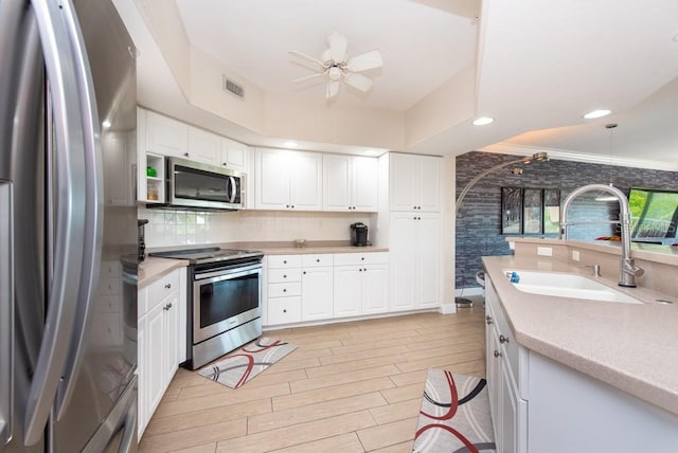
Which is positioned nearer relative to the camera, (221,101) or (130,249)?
(130,249)

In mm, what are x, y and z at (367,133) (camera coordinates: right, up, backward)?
(343, 1134, -3434)

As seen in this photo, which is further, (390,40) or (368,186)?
(368,186)

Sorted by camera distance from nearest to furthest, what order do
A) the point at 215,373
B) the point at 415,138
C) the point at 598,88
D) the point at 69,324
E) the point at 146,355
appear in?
the point at 69,324 < the point at 146,355 < the point at 598,88 < the point at 215,373 < the point at 415,138

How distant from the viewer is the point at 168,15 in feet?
5.68

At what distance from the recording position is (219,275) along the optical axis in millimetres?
2529

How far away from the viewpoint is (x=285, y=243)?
147 inches

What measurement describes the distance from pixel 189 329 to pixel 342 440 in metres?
1.50

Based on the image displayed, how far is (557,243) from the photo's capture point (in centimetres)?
254

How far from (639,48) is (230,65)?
2818 mm

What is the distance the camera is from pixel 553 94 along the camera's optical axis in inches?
79.1

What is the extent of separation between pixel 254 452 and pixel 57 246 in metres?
1.61

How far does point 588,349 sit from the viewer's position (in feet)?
2.41

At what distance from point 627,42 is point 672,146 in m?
5.64

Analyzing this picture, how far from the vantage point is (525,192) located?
16.1ft

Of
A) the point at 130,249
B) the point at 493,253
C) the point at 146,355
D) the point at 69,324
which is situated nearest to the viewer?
the point at 69,324

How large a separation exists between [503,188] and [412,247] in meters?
2.31

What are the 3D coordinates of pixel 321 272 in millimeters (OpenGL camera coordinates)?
(-209, -550, -3350)

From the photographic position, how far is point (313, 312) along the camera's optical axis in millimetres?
3311

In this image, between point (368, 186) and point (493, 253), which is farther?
point (493, 253)

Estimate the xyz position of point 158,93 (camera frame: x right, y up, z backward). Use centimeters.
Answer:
(-131, 97, -204)

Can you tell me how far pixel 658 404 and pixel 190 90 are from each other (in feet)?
9.28

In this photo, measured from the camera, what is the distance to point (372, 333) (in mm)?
3148
